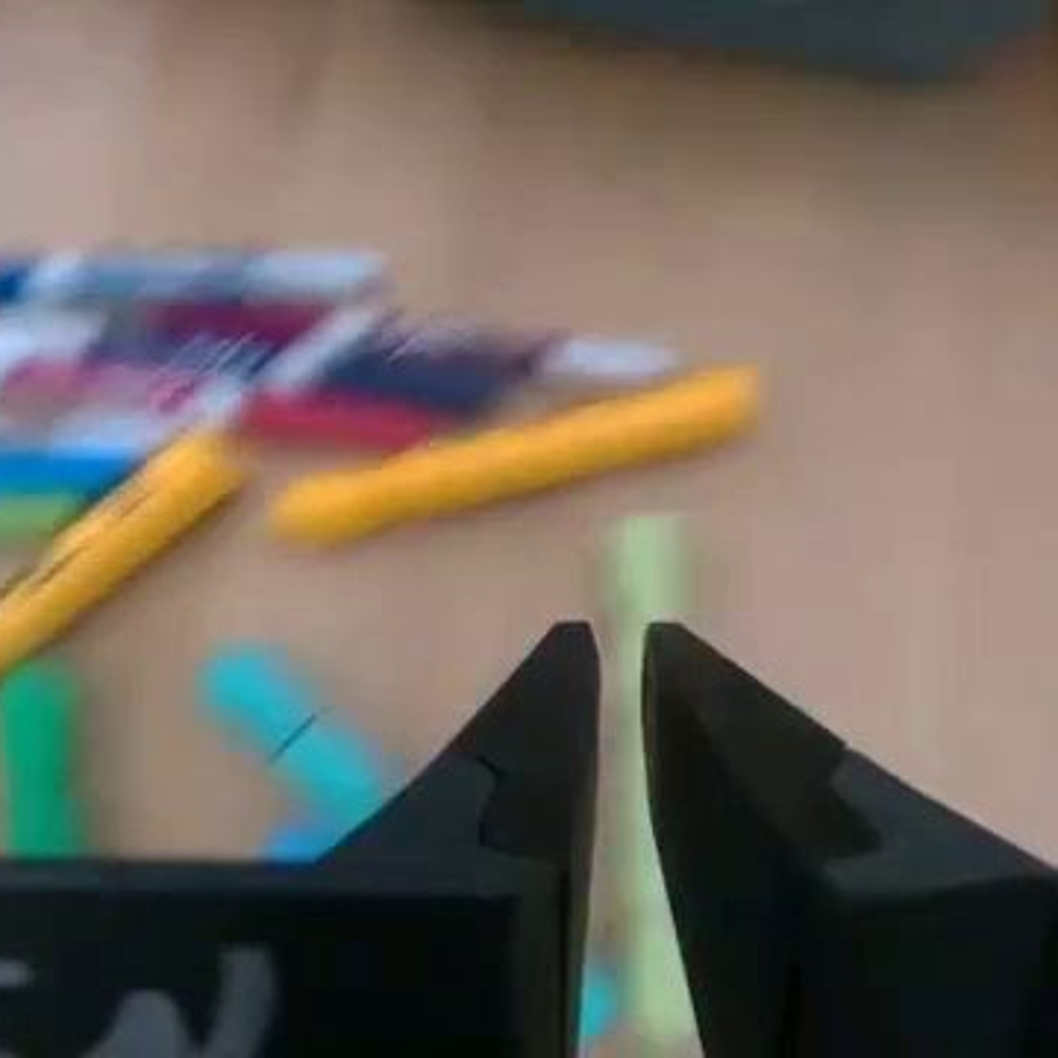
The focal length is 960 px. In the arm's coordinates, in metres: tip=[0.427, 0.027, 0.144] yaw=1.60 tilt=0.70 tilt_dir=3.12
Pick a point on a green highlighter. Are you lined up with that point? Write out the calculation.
Green highlighter: at (36, 695)
Where the gripper would land, going straight down: (542, 790)
Gap right in the picture ≈ -0.125 m
Gap up in the picture ≈ 0.022 m
Picture right, in the arm's axes = (cos(yaw), sin(yaw)) = (cos(1.60), sin(1.60)) = (-0.029, 1.000)
Picture up, in the arm's axes = (-sin(yaw), cos(yaw)) = (-1.000, -0.029)
Move = gap right × picture right + gap up × picture up = -0.125 × (-0.029, 1.000) + 0.022 × (-1.000, -0.029) = (-0.018, -0.126) m
New position = tip + move = (0.427, 0.027) + (-0.018, -0.126) = (0.409, -0.099) m
Length of the move = √((-0.018)² + (-0.126)²) = 0.127 m
Lined up (within 0.02 m)? 0.127 ≥ 0.02, so no
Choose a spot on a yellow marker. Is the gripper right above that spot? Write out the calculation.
Yellow marker: at (186, 480)
Where the gripper would land, going straight down: (542, 790)
Gap right in the picture ≈ -0.092 m
Gap up in the picture ≈ 0.075 m
Picture right, in the arm's axes = (cos(yaw), sin(yaw)) = (cos(1.60), sin(1.60)) = (-0.029, 1.000)
Picture up, in the arm's axes = (-sin(yaw), cos(yaw)) = (-1.000, -0.029)
Move = gap right × picture right + gap up × picture up = -0.092 × (-0.029, 1.000) + 0.075 × (-1.000, -0.029) = (-0.072, -0.094) m
New position = tip + move = (0.427, 0.027) + (-0.072, -0.094) = (0.355, -0.067) m
Length of the move = √((-0.072)² + (-0.094)²) = 0.118 m
Lined up (within 0.02 m)? 0.118 ≥ 0.02, so no
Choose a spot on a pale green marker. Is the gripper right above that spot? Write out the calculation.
Pale green marker: at (650, 553)
Where the gripper would land, going straight down: (542, 790)
Gap right in the picture ≈ 0.030 m
Gap up in the picture ≈ 0.062 m
Picture right, in the arm's axes = (cos(yaw), sin(yaw)) = (cos(1.60), sin(1.60)) = (-0.029, 1.000)
Picture up, in the arm's axes = (-sin(yaw), cos(yaw)) = (-1.000, -0.029)
Move = gap right × picture right + gap up × picture up = 0.030 × (-0.029, 1.000) + 0.062 × (-1.000, -0.029) = (-0.063, 0.028) m
New position = tip + move = (0.427, 0.027) + (-0.063, 0.028) = (0.364, 0.055) m
Length of the move = √((-0.063)² + 0.028²) = 0.069 m
Lined up (within 0.02 m)? 0.069 ≥ 0.02, so no
